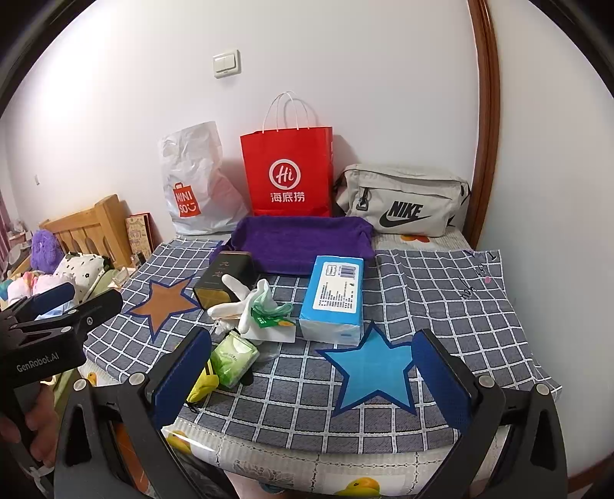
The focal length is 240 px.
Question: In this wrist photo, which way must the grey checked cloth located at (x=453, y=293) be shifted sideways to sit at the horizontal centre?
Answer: left

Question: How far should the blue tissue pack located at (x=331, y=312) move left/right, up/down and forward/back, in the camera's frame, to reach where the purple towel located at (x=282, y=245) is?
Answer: 101 millimeters left / 115 millimeters up / 254 millimeters forward

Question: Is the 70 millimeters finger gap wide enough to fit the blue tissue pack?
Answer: no

